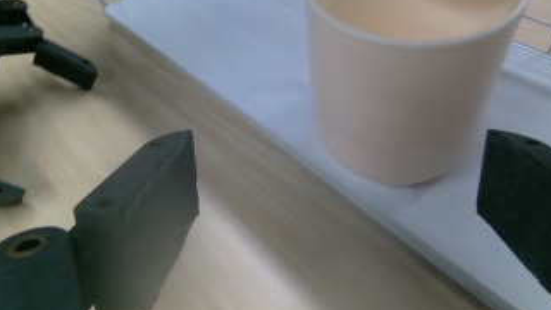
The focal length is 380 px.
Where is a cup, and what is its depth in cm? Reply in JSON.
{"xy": [415, 59], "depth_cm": 12.2}
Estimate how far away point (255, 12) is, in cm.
29.6
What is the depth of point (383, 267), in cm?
17.7
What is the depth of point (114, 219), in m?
0.063
